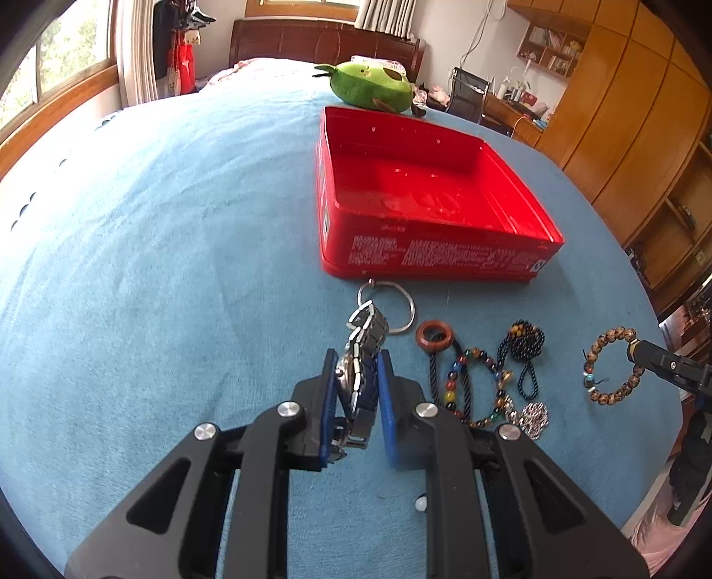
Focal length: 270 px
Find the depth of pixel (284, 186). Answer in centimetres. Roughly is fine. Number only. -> 27
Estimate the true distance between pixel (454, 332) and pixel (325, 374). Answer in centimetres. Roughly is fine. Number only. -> 15
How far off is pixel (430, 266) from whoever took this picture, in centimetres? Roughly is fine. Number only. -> 22
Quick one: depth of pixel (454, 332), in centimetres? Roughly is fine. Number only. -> 21
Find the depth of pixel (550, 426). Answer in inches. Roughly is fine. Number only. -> 7
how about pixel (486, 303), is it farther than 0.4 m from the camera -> no
